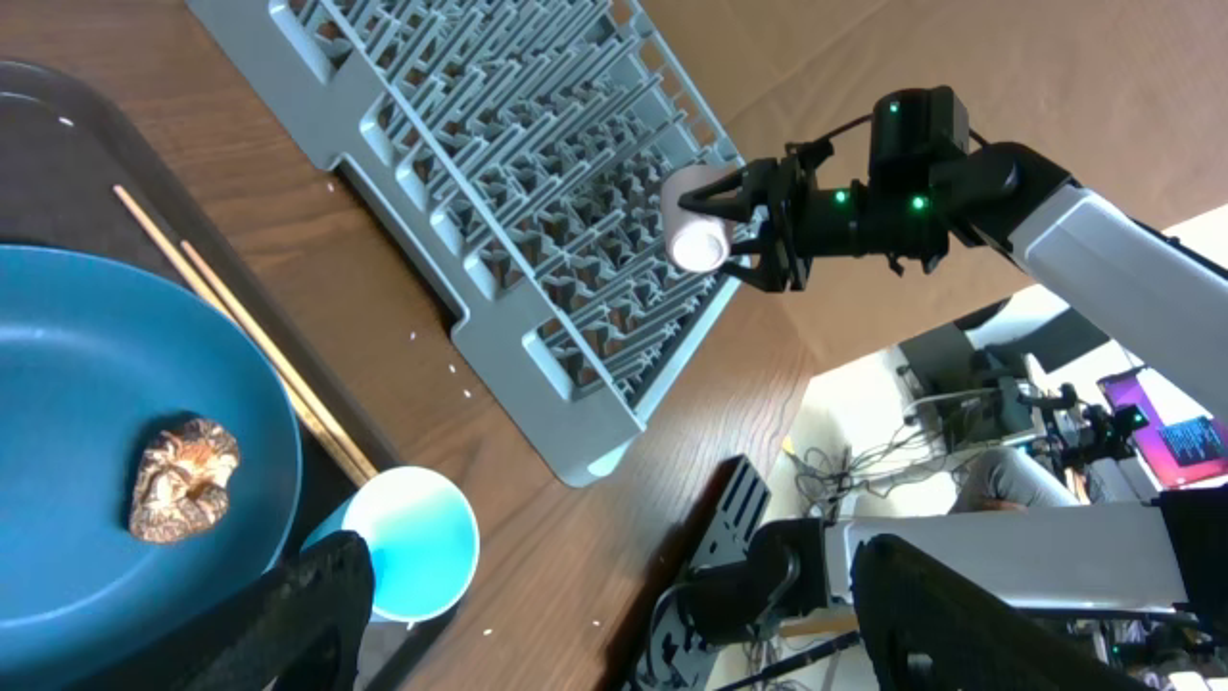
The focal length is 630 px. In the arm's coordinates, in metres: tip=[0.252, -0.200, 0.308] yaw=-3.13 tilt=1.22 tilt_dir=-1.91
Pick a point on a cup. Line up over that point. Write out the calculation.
Cup: pixel (407, 511)
Where the gripper would land: below the image
Gap right in the image ≈ 0.084 m
Gap up in the image ≈ 0.100 m
Image right, in the arm's axes = (cos(yaw), sin(yaw)) = (cos(-3.13), sin(-3.13)) = (-1.000, -0.012)
Image up, in the arm's axes = (-sin(yaw), cos(yaw)) = (0.012, -1.000)
Move = gap right · image right + gap up · image up = 0.084 · (-1.000, -0.012) + 0.100 · (0.012, -1.000) = (-0.083, -0.101) m
Target = tip + move = (0.252, -0.200) + (-0.083, -0.101) = (0.169, -0.301) m
Distance to move = √((-0.083)² + (-0.101)²) = 0.131 m
Lined up before the move (within 0.02 m)? 0.131 ≥ 0.02, so no
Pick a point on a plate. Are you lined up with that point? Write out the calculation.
Plate: pixel (125, 357)
Where the gripper would land: below the image
Gap right in the image ≈ -0.068 m
Gap up in the image ≈ 0.151 m
Image right, in the arm's axes = (cos(yaw), sin(yaw)) = (cos(-3.13), sin(-3.13)) = (-1.000, -0.012)
Image up, in the arm's axes = (-sin(yaw), cos(yaw)) = (0.012, -1.000)
Move = gap right · image right + gap up · image up = -0.068 · (-1.000, -0.012) + 0.151 · (0.012, -1.000) = (0.070, -0.150) m
Target = tip + move = (0.252, -0.200) + (0.070, -0.150) = (0.322, -0.350) m
Distance to move = √(0.070² + (-0.150)²) = 0.166 m
Lined up (within 0.02 m)? 0.166 ≥ 0.02, so no
